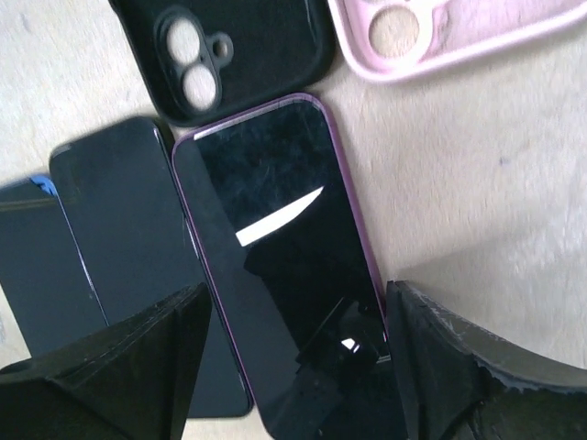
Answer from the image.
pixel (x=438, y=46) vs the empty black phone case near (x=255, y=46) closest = pixel (x=438, y=46)
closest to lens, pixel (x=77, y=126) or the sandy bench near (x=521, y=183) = sandy bench near (x=521, y=183)
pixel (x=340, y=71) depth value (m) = 0.136
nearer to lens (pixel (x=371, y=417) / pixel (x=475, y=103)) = pixel (x=475, y=103)
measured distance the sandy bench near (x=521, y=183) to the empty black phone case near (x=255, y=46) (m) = 0.103
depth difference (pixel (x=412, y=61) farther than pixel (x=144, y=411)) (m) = 0.029
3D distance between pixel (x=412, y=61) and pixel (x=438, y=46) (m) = 0.009
